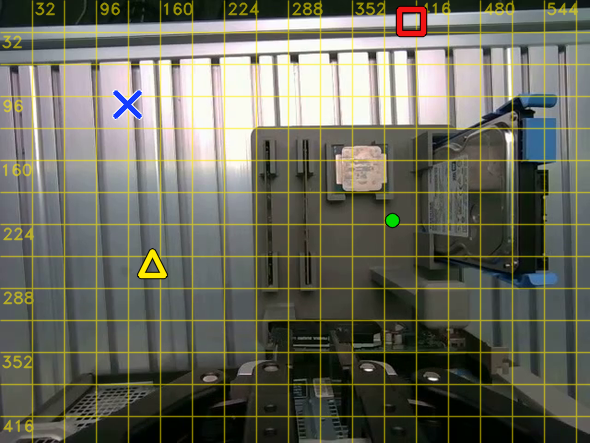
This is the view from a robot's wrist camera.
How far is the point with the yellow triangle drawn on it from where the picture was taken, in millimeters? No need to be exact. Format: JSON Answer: {"value_mm": 363}
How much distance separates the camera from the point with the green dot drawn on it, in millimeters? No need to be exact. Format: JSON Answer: {"value_mm": 360}
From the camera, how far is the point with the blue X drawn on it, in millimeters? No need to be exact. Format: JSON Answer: {"value_mm": 360}
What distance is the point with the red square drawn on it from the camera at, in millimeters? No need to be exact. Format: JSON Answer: {"value_mm": 366}
